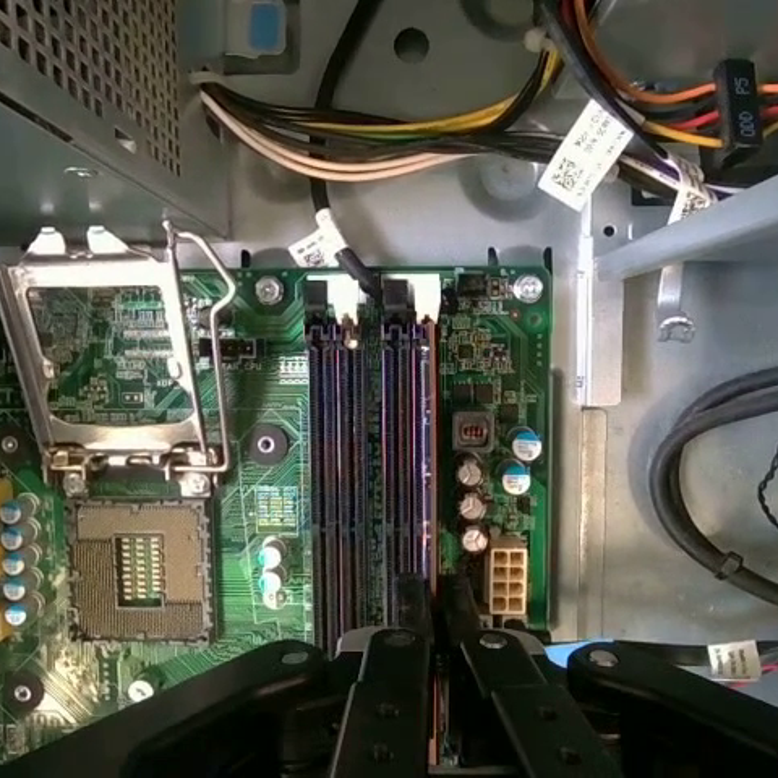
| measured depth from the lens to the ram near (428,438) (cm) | 17 |
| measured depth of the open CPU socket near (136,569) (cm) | 19 |
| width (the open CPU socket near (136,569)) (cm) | 4 |
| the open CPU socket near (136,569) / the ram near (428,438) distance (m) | 0.09 |
